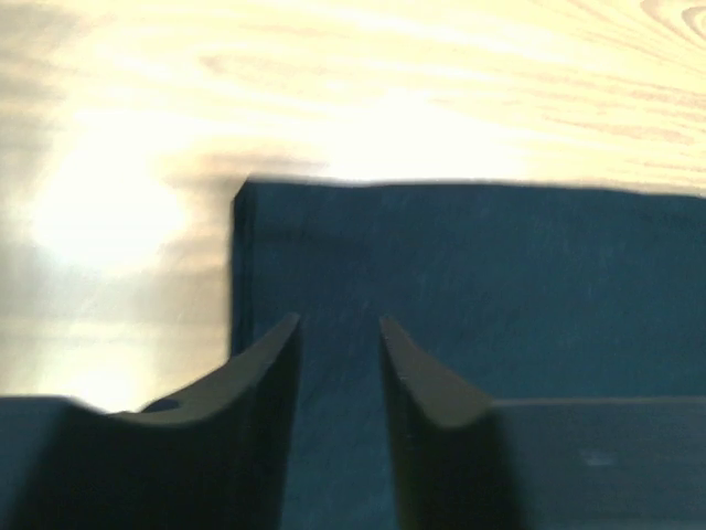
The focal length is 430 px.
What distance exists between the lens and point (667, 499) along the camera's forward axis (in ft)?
0.10

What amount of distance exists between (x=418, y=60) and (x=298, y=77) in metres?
0.06

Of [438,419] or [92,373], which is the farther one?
[92,373]

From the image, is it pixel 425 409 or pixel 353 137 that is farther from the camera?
pixel 353 137

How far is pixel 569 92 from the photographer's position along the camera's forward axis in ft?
0.83

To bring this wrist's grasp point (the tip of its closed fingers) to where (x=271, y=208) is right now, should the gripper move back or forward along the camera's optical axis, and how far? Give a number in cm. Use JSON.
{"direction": "forward", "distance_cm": 5.8}

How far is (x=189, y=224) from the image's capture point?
0.647 ft

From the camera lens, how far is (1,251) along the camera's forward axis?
175 mm

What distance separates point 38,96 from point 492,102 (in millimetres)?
215

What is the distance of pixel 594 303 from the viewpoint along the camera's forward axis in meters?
0.28

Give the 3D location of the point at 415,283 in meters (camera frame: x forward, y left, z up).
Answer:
(0.239, -0.033, -0.007)

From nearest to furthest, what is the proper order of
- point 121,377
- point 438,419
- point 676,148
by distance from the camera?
point 438,419 → point 121,377 → point 676,148

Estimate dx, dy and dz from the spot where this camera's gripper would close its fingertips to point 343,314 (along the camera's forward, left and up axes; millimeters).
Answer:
(78, 1, -6)

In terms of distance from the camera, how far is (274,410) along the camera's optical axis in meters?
0.10

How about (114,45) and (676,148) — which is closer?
(114,45)

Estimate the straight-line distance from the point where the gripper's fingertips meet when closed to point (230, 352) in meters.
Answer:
0.09

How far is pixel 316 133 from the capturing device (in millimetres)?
209

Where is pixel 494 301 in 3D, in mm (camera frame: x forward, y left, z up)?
(257, -83, -18)

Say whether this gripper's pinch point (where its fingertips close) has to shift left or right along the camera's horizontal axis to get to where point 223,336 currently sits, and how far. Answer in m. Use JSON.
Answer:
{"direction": "left", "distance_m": 0.059}

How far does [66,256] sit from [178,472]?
0.551ft

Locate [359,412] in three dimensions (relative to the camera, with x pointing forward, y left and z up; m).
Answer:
(0.240, -0.002, -0.078)

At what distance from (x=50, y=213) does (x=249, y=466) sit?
15.7 centimetres

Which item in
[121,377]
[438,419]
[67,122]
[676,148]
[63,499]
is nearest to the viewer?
[63,499]

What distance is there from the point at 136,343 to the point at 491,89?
0.736ft

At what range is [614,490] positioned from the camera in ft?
0.10

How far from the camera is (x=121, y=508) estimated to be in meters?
0.04

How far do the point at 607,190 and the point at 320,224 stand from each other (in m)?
0.19
